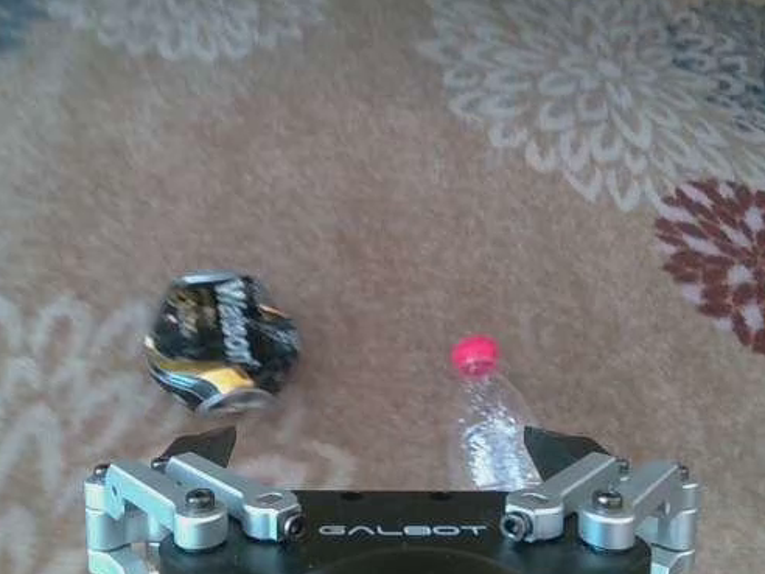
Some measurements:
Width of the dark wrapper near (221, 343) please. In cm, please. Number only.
9.8
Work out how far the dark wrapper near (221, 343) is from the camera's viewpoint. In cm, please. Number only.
40.7
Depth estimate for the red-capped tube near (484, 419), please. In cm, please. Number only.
42.9
